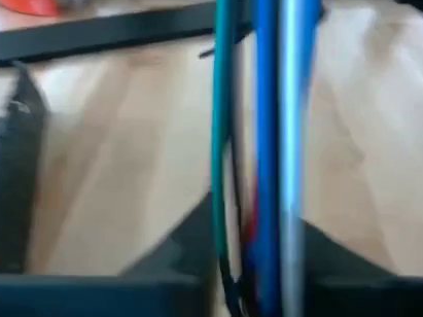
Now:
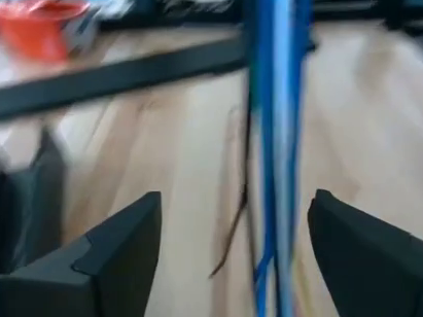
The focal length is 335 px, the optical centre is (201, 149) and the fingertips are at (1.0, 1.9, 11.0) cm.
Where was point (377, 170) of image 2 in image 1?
[384, 140]
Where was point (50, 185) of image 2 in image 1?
[24, 136]
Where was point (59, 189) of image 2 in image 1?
[35, 140]
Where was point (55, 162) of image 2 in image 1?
[30, 111]
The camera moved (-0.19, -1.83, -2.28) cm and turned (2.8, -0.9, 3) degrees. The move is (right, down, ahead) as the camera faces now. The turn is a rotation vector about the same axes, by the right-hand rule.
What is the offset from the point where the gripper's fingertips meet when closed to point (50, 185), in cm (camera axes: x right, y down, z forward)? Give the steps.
Match in image 1: (24, 136)
Lens distortion: small
With the camera's turn undone = (24, 136) rotated by (-2.8, 0.9, -3) degrees = (31, 161)
Shift in y = 161 - 185 = -24 px
Pixels from centre = 161 - 149 = 12 px
Depth = (focal length · move down - pixels from centre · move ahead) / shift = (335 · (-1.83) - 12 · (-2.28)) / (-24) = (-613.05 - (-27.36)) / (-24) = -585.69 / (-24) = 24.4 cm
Right of the camera = (x - centre x) · depth / focal length = (50 - 201) · 24.4 / 335 = -11.0 cm
Down from the camera = (y - centre y) · depth / focal length = (185 - 149) · 24.4 / 335 = 2.6 cm
From the fingertips = (right, down, depth) - fingertips = (-11.0, 2.6, 24.4) - (1.0, 1.9, 11.0) = (-12.0, 0.7, 13.4) cm
If I closed now, would that point be between the fingertips? no
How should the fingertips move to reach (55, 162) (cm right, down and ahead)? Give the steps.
Match in image 1: (30, 111)
Lens distortion: small
With the camera's turn undone = (30, 111) rotated by (-2.8, 0.9, -3) degrees = (36, 136)
Shift in y = 136 - 162 = -26 px
Pixels from centre = 136 - 149 = -13 px
Depth = (focal length · move down - pixels from centre · move ahead) / shift = (335 · (-1.83) - (-13) · (-2.28)) / (-26) = (-613.05 - 29.64) / (-26) = -642.69 / (-26) = 24.7 cm
Right of the camera = (x - centre x) · depth / focal length = (55 - 201) · 24.7 / 335 = -10.8 cm
Down from the camera = (y - centre y) · depth / focal length = (162 - 149) · 24.7 / 335 = 1.0 cm
From the fingertips = (right, down, depth) - fingertips = (-10.8, 1.0, 24.7) - (1.0, 1.9, 11.0) = (-11.8, -0.9, 13.7) cm
If I closed now, would that point be between the fingertips? no
